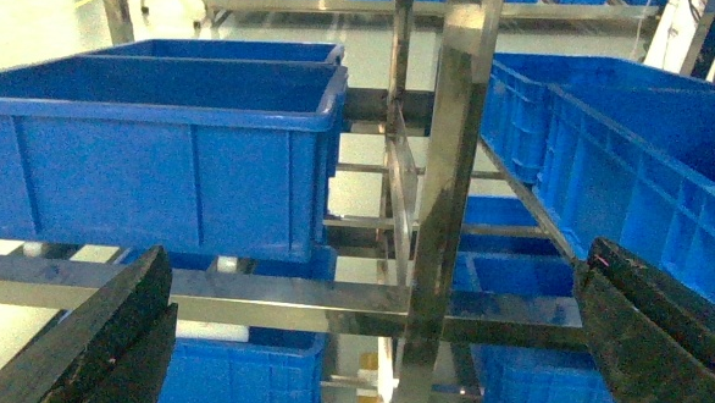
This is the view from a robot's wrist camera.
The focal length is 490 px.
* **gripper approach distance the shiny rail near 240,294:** 0.287 meters
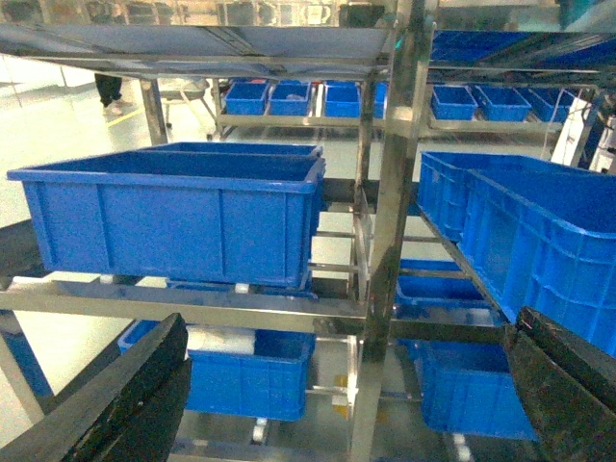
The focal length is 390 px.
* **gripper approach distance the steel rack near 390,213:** 0.359 meters
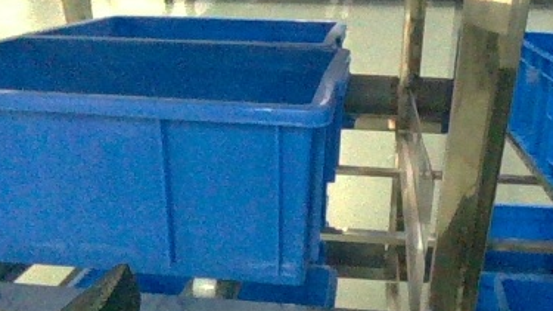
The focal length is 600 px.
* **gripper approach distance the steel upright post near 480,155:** 0.267 meters
